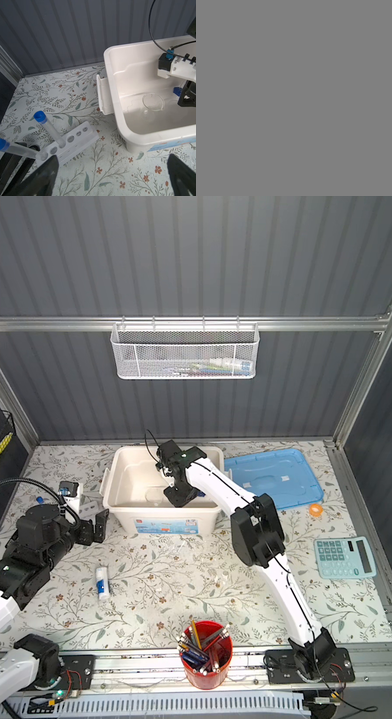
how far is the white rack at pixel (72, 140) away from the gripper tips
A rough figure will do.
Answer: 0.23 m.
